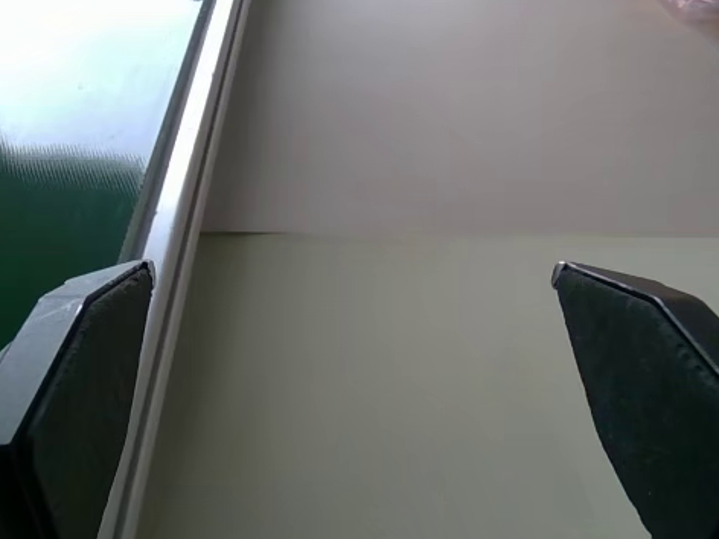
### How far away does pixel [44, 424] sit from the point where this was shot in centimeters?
6.0 centimeters.

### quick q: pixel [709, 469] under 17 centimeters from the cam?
Yes.

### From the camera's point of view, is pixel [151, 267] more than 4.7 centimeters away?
Yes.

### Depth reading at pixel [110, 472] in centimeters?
7.6 centimeters.

